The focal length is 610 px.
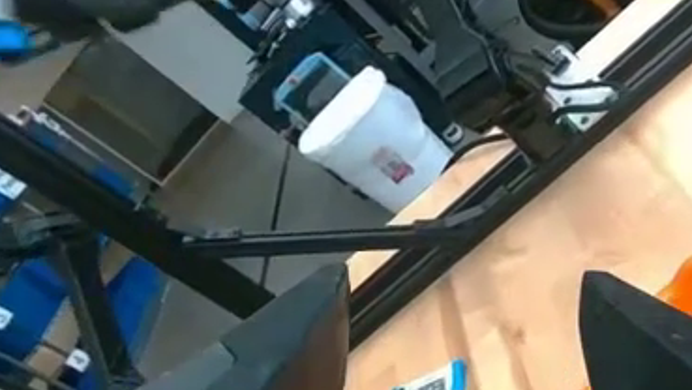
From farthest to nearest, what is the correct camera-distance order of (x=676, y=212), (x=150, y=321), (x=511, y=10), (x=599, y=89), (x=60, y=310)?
(x=150, y=321), (x=60, y=310), (x=511, y=10), (x=599, y=89), (x=676, y=212)

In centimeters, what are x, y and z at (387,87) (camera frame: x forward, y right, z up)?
(241.4, 17.0, 42.9)

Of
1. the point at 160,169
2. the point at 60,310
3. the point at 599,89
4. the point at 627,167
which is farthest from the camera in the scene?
the point at 160,169

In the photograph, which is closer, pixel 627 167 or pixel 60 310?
pixel 627 167

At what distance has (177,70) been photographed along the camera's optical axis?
5.176 meters

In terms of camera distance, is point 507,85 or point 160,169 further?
point 160,169

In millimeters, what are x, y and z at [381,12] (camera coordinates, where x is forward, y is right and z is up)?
(2751, 168, 831)

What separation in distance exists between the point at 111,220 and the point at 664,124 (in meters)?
0.551

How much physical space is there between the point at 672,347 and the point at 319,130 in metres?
2.443

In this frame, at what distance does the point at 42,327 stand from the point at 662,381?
3.928 m

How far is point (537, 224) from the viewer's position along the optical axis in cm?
60.2

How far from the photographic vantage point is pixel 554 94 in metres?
0.621

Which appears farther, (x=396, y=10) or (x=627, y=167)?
(x=396, y=10)

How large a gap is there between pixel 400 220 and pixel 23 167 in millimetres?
447

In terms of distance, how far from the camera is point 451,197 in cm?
75.8

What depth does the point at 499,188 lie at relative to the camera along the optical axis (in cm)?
66.3

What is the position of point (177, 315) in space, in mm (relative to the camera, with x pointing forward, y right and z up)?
(3917, -1035, -752)

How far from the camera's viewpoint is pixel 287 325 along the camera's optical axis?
0.262 ft

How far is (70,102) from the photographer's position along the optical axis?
5.070 m

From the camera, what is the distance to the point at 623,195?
0.525 metres

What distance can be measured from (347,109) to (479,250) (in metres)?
1.815

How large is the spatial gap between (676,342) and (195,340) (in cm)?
359.2

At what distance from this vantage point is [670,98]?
55.4 centimetres
